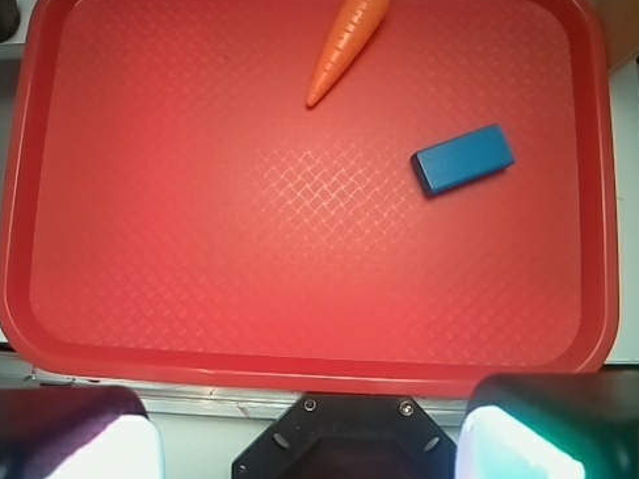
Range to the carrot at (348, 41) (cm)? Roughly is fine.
31
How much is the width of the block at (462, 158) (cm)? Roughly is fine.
3
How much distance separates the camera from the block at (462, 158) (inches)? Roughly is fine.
12
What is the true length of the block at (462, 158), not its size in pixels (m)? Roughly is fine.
0.07
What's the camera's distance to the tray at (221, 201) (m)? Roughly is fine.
0.31
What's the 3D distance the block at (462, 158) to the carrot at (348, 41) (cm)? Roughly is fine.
12
